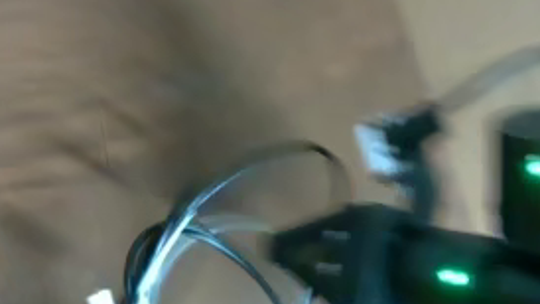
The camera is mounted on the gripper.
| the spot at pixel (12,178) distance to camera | 384 mm. |
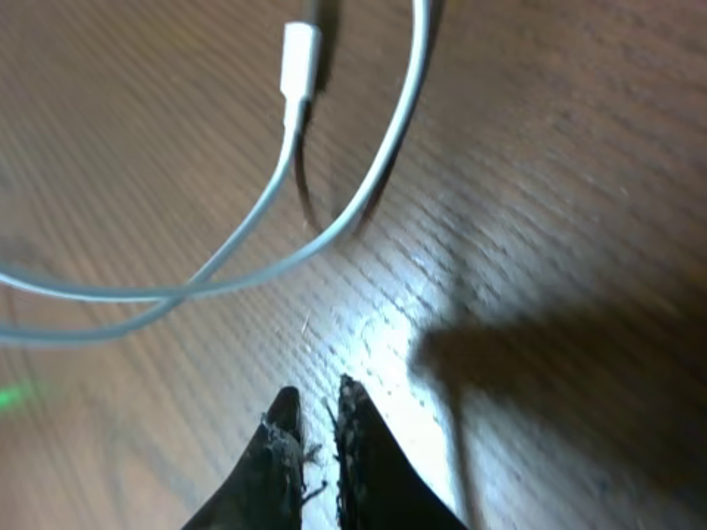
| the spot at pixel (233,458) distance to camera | 148 mm. |
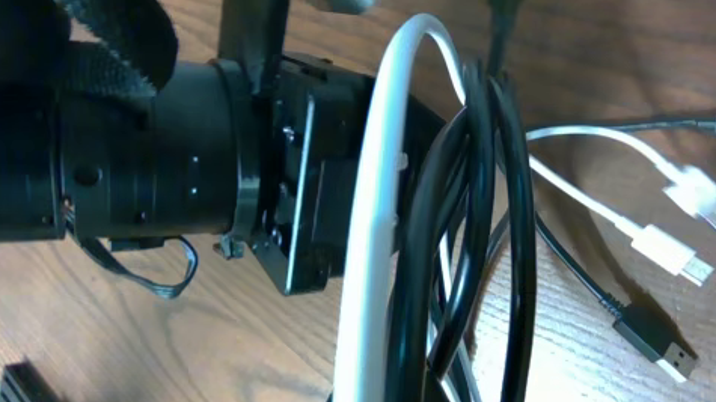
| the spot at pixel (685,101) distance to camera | 202 mm. |
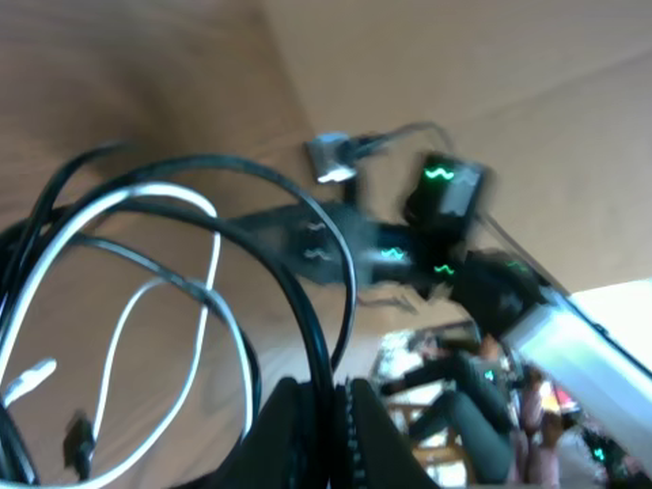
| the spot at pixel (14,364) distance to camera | 331 mm. |
